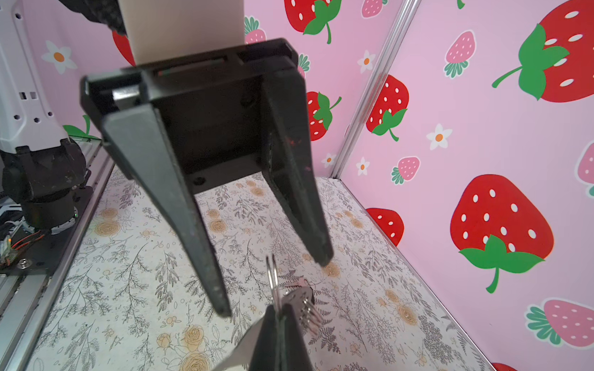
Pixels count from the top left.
which is nearer, pixel <399, 247> or pixel <531, 206>
A: pixel <399, 247>
B: pixel <531, 206>
Answer: B
does the camera sit more than 40 cm from pixel <397, 219>
A: No
B: Yes
Answer: B
depth of pixel <342, 148>
A: 92.4 cm
B: 209.5 cm
C: 139.1 cm
Answer: A
Farther one, pixel <328, 96> or pixel <29, 199>?
A: pixel <328, 96>
B: pixel <29, 199>
Answer: A
